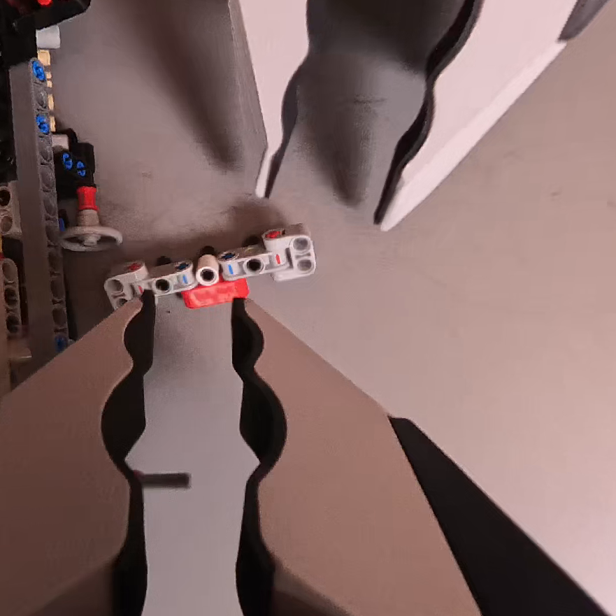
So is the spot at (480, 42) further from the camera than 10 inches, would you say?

Nope.

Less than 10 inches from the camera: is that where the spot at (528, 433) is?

Yep.

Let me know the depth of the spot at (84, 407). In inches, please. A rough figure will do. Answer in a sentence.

From the lens, the spot at (84, 407) is about 3 inches away.

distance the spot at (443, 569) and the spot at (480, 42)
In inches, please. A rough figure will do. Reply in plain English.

Straight-line distance, the spot at (443, 569) to the spot at (480, 42): 5 inches.

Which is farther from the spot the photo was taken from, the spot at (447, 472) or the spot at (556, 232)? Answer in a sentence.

Of the spot at (447, 472) and the spot at (556, 232), the one with the larger depth is the spot at (556, 232).

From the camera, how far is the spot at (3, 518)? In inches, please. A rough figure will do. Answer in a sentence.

From where the picture was taken, the spot at (3, 518) is about 3 inches away.

